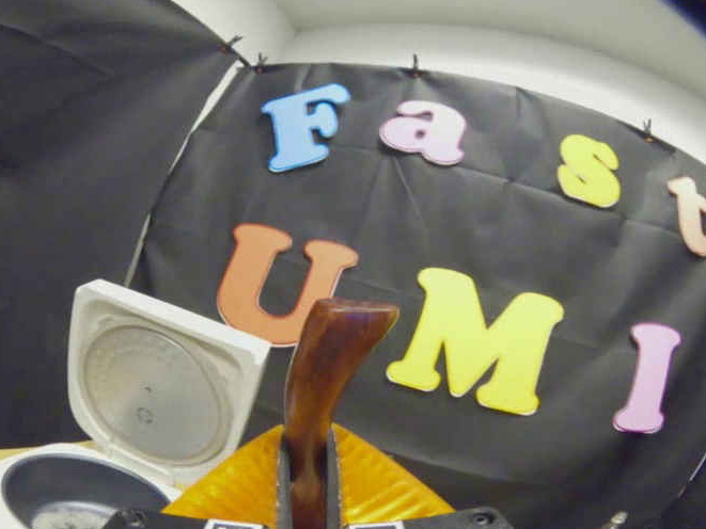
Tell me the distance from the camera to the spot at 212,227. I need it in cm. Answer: 83.0
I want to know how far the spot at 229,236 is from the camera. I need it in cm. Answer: 82.7
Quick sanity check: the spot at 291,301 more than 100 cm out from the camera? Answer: no
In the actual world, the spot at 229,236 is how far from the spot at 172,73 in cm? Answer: 76.9
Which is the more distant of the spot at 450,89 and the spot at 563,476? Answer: spot at 450,89
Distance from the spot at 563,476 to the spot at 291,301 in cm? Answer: 81.7
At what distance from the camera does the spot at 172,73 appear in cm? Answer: 91.6
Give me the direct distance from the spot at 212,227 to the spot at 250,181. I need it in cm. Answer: 17.8
